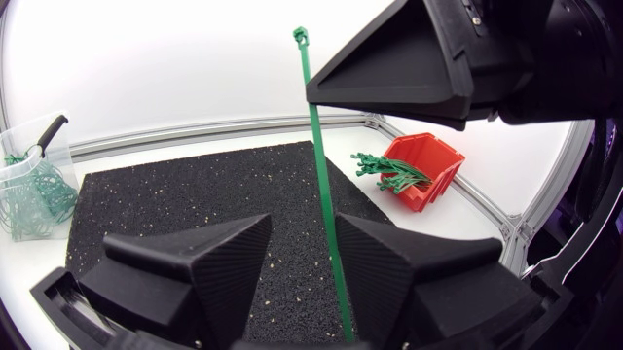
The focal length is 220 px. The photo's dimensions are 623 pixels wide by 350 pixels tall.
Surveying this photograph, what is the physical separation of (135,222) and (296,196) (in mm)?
302

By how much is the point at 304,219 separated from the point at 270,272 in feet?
0.401

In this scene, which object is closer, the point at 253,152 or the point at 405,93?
the point at 405,93

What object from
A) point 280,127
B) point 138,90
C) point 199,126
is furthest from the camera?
point 280,127

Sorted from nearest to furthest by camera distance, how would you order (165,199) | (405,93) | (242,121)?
(405,93)
(165,199)
(242,121)

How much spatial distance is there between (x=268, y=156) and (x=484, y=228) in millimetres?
626

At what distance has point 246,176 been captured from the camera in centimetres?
44.3

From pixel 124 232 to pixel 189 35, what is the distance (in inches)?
17.33

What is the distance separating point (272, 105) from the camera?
0.648 metres

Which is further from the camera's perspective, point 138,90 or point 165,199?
point 138,90

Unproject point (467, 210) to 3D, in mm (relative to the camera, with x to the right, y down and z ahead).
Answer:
(478, 150, 496)

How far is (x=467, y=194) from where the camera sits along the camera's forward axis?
0.546 metres

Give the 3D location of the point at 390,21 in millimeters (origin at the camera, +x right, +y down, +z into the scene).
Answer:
(35, -54, 70)

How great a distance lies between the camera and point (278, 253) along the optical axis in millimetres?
307

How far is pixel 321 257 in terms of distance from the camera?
1.031 ft

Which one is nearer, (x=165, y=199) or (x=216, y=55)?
(x=165, y=199)

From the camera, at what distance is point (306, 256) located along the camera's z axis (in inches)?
12.28

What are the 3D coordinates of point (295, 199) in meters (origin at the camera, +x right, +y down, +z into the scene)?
(-0.013, 0.078, 0.413)

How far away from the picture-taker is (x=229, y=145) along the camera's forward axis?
1.803 feet

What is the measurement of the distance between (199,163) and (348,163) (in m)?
0.374

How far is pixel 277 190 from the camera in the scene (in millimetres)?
428

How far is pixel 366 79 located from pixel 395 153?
457 mm

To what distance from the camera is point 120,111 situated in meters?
0.407
